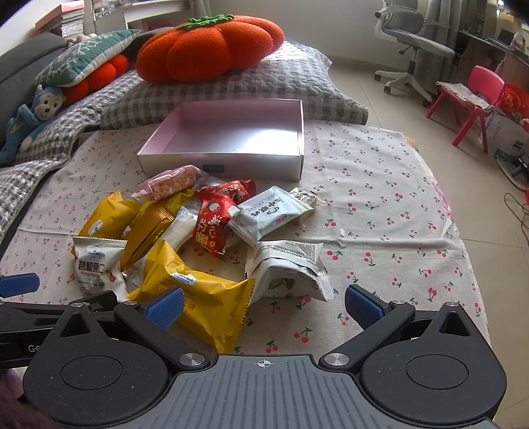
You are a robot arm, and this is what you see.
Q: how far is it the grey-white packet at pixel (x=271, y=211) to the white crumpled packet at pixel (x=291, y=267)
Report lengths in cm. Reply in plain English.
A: Between the grey-white packet at pixel (x=271, y=211) and the white crumpled packet at pixel (x=291, y=267), the distance is 7.8 cm.
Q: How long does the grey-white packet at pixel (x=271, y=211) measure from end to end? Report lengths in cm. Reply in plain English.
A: In real life, the grey-white packet at pixel (x=271, y=211) is about 8.3 cm long.
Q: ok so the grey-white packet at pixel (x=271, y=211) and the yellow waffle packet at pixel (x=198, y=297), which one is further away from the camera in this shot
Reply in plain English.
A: Checking the grey-white packet at pixel (x=271, y=211) against the yellow waffle packet at pixel (x=198, y=297), the farther from the camera turns out to be the grey-white packet.
